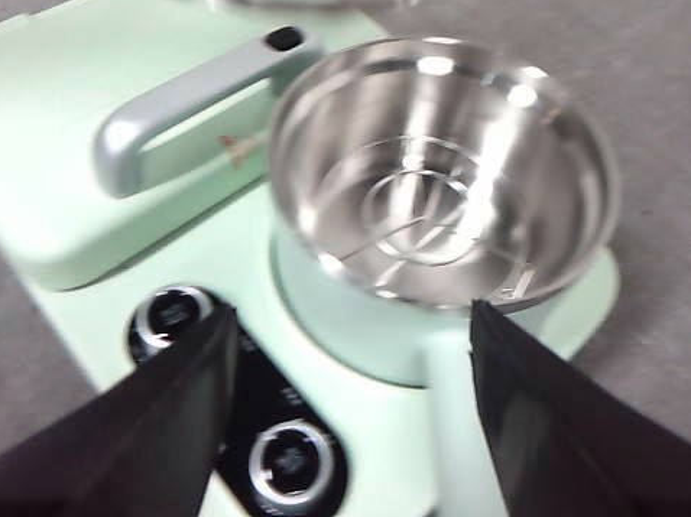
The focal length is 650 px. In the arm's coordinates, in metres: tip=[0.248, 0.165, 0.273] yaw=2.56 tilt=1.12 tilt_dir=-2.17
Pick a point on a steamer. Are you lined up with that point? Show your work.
Steamer: pixel (443, 171)
Going straight down, the gripper lands: below the image
Gap right in the image ≈ 0.056 m
Gap up in the image ≈ 0.179 m
Image right, in the arm's axes = (cos(yaw), sin(yaw)) = (cos(2.56), sin(2.56)) = (-0.836, 0.549)
Image up, in the arm's axes = (-sin(yaw), cos(yaw)) = (-0.549, -0.836)
Move = gap right × image right + gap up × image up = 0.056 × (-0.836, 0.549) + 0.179 × (-0.549, -0.836) = (-0.145, -0.119) m
New position = tip + move = (0.248, 0.165) + (-0.145, -0.119) = (0.103, 0.046) m
Distance to move = √((-0.145)² + (-0.119)²) = 0.188 m
Lined up (within 0.02 m)? 0.188 ≥ 0.02, so no
